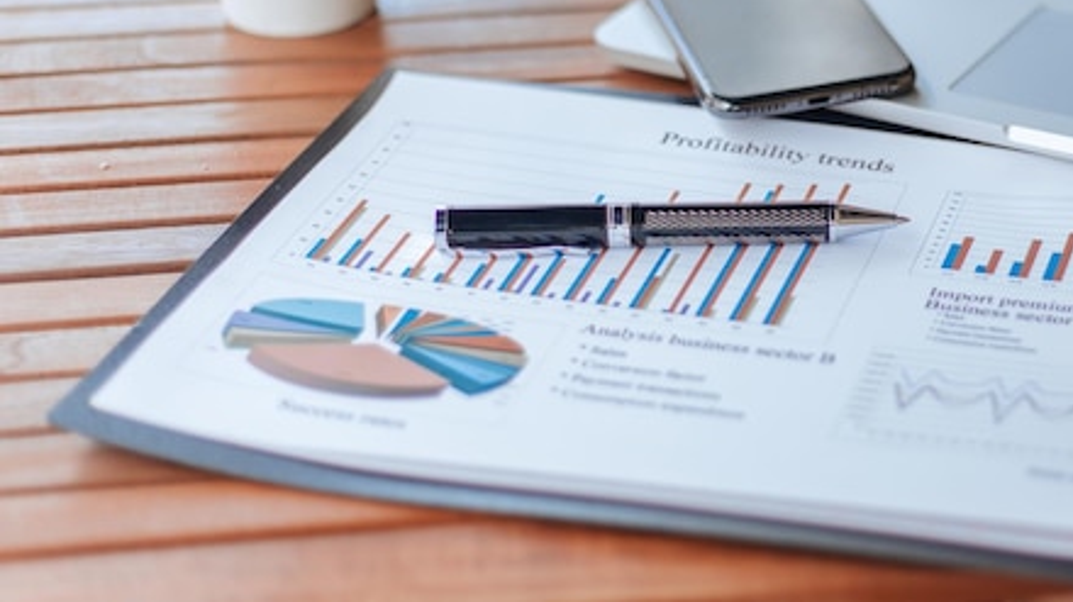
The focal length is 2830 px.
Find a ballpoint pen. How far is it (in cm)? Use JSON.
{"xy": [654, 225], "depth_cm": 81.5}
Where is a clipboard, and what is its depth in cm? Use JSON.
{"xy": [745, 522], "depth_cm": 71.4}
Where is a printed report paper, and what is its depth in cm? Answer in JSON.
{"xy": [735, 337], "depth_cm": 77.6}
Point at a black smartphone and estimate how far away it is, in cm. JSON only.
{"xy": [764, 18], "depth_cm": 91.4}
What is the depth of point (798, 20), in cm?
91.3
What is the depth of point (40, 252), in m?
0.829
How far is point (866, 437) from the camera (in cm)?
73.6
